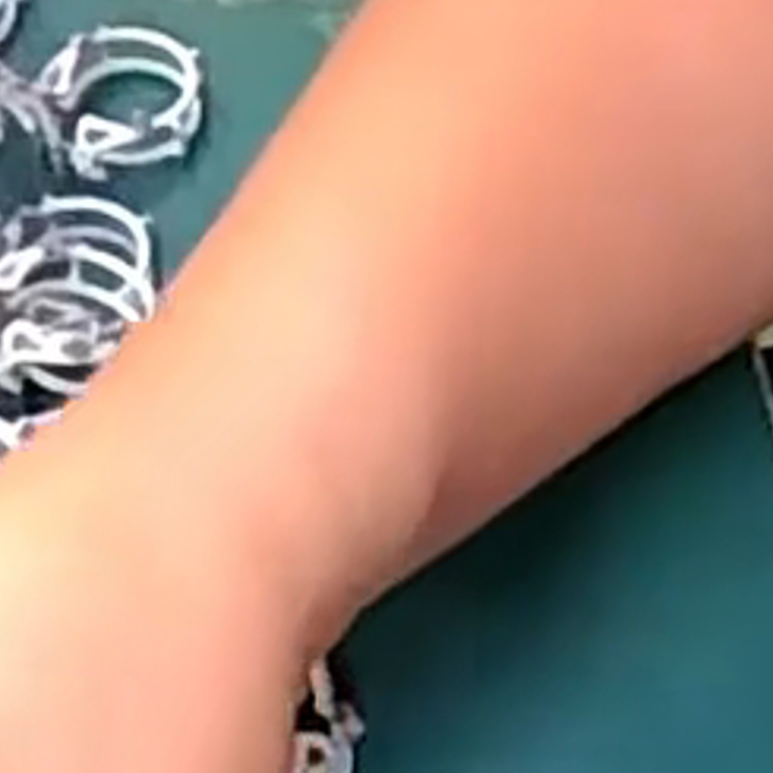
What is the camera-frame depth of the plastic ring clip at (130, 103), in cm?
35.4
